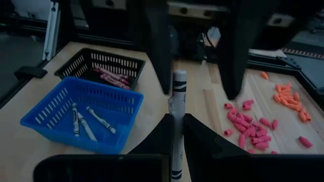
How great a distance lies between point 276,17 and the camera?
135 mm

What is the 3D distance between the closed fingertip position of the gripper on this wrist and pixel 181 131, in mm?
8

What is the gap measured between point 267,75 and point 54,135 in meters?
0.561

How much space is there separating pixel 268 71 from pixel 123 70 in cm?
45.7

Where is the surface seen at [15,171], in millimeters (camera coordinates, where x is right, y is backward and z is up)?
(-212, -234, -114)

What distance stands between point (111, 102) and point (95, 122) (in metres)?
0.049

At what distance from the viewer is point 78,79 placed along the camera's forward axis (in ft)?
1.002

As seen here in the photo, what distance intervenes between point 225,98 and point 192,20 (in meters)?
0.311

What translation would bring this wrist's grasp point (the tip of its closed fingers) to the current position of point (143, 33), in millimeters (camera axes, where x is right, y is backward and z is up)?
(-26, -13, 62)

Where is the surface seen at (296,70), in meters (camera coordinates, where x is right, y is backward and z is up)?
(0.429, -0.527, 0.068)

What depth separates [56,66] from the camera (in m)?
0.412

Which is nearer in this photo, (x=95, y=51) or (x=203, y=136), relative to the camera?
(x=203, y=136)

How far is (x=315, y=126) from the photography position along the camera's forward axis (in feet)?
1.257

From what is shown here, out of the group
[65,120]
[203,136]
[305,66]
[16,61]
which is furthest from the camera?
[305,66]

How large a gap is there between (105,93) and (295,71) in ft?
1.908

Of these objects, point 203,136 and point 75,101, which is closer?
point 203,136

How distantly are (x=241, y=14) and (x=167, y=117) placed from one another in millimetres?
85

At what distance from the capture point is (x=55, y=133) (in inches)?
8.91

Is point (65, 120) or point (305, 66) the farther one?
point (305, 66)

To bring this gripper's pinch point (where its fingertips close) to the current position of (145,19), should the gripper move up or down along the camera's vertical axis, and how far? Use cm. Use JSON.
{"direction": "up", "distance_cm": 6.6}

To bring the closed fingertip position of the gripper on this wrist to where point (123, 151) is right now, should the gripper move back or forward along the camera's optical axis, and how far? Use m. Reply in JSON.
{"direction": "forward", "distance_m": 0.169}

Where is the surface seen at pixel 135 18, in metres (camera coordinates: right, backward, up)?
(-0.021, -0.122, 0.055)

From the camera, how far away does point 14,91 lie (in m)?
0.335

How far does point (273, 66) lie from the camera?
1.728ft

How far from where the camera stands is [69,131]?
285 mm

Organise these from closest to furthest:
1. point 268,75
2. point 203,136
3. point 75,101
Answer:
point 203,136 → point 75,101 → point 268,75

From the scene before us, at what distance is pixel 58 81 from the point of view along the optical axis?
37.4 centimetres
